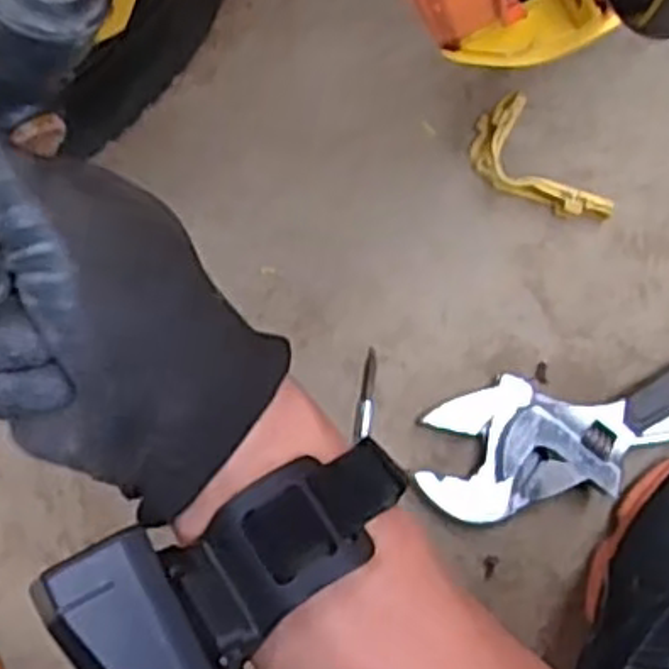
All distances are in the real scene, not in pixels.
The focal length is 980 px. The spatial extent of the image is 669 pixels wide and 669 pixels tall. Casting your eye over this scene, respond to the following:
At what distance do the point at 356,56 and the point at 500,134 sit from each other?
11.3 cm

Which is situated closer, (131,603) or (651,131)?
(131,603)

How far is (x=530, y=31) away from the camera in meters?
0.428

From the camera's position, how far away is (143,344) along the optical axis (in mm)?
279

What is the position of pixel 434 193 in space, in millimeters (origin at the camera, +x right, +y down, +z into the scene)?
(68, -96, 666)

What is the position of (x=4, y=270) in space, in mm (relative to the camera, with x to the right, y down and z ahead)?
(-94, -18, 283)

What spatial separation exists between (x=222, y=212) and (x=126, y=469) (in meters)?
0.390

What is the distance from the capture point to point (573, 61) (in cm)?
68.4

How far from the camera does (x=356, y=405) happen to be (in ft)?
2.116

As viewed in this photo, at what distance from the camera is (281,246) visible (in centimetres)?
66.0

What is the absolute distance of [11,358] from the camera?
0.943 ft

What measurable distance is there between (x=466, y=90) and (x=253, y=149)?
152 mm

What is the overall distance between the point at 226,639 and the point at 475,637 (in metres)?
0.068

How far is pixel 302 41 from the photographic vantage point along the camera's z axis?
0.670 meters

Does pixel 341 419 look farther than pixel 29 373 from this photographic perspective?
Yes

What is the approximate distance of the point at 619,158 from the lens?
683 mm

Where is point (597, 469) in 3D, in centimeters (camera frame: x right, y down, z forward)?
(16.6, 8.6, 61.3)

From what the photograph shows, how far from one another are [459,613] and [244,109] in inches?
18.45

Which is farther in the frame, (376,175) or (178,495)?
(376,175)

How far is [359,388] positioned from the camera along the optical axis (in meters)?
0.648

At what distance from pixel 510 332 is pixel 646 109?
0.623ft
